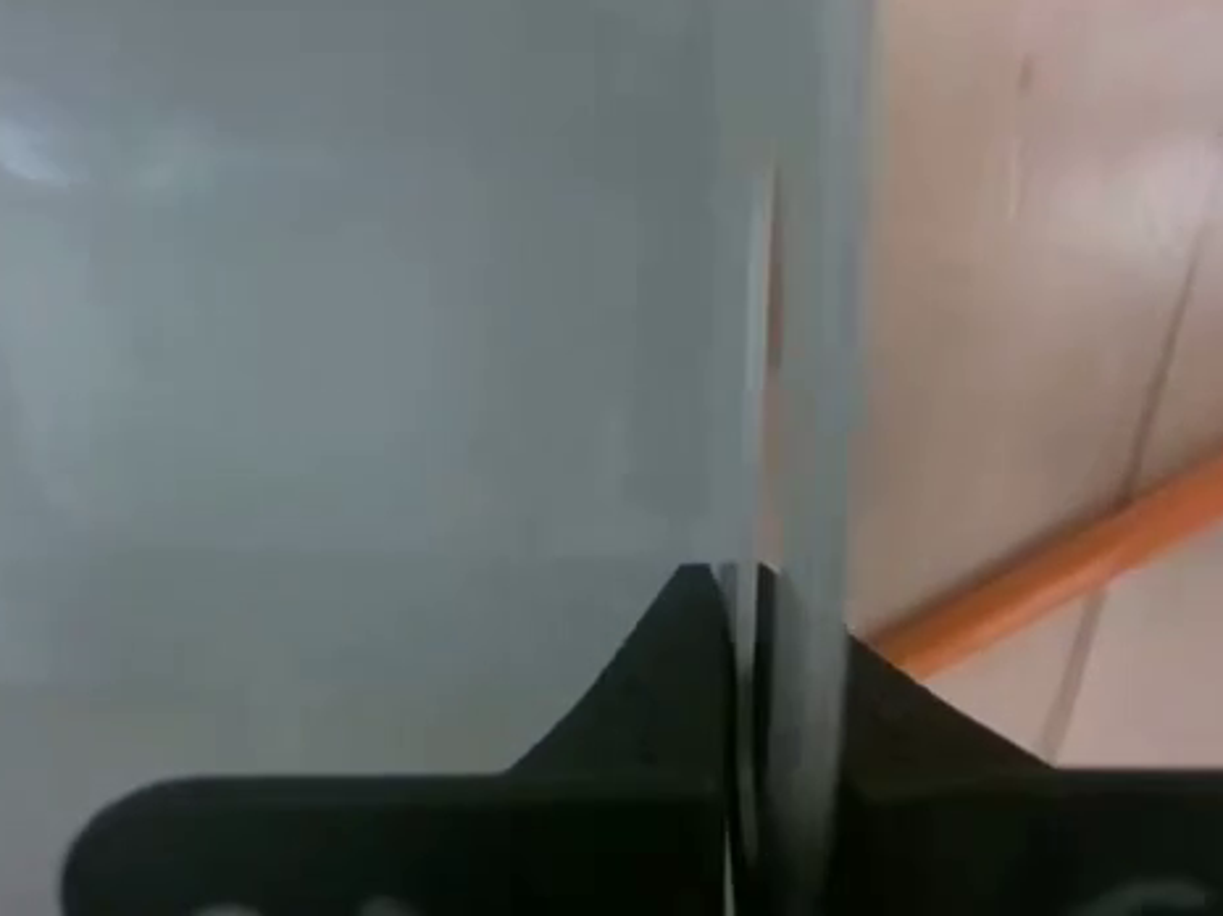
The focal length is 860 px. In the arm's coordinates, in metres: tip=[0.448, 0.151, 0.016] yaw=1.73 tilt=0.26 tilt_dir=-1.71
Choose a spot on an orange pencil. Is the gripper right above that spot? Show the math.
Orange pencil: pixel (1190, 506)
Going straight down, the gripper lands at: (736, 554)
Offset right in the image: about 0.059 m
Offset up in the image: about 0.009 m
Image right, in the arm's axes = (cos(yaw), sin(yaw)) = (cos(1.73), sin(1.73)) = (-0.159, 0.987)
Image up, in the arm's axes = (-sin(yaw), cos(yaw)) = (-0.987, -0.159)
Move = offset right * image right + offset up * image up = 0.059 * (-0.159, 0.987) + 0.009 * (-0.987, -0.159) = (-0.018, 0.057) m
Goal = tip + move = (0.448, 0.151) + (-0.018, 0.057) = (0.430, 0.208) m
Length of the move = sqrt((-0.018)^2 + 0.057^2) = 0.060 m
Lined up (within 0.02 m)? 0.060 >= 0.02, so no
